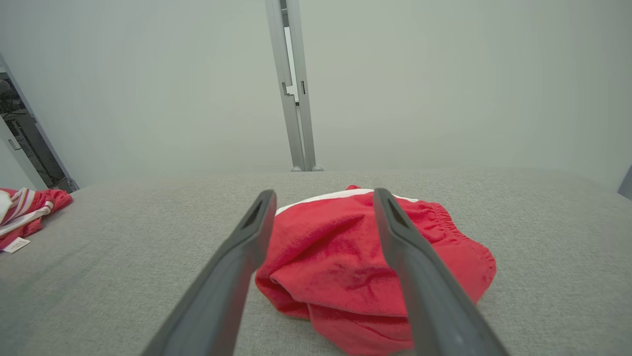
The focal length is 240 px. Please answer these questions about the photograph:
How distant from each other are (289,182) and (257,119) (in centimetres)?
38.9

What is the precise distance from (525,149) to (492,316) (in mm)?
668

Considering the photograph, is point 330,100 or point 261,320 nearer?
point 261,320

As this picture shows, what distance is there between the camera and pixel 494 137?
656 mm

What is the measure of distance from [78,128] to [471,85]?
4.231ft

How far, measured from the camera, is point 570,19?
1.666 feet

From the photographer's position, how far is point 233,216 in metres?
0.34

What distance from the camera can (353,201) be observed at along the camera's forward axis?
0.18m

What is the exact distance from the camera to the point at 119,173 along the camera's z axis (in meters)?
0.93

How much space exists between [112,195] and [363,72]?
629mm

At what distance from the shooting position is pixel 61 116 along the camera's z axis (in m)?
0.85

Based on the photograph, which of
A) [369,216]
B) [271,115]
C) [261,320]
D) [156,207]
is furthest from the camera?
[271,115]

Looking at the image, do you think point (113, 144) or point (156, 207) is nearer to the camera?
point (156, 207)

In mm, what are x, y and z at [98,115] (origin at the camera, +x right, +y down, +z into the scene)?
(-755, -217, 823)

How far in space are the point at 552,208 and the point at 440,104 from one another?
1.348ft

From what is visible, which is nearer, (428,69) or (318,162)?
(428,69)

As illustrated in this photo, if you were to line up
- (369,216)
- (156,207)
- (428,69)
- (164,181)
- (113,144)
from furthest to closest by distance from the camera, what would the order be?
(113,144) → (428,69) → (164,181) → (156,207) → (369,216)

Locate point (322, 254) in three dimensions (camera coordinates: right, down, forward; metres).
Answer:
(0.005, 0.054, 0.169)

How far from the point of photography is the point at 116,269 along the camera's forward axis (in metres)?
0.28

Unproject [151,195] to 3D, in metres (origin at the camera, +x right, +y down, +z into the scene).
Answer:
(-0.300, 0.032, 0.444)

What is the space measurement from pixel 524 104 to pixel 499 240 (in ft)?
1.79

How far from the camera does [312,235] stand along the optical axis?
0.17 m

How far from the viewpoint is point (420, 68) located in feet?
1.99
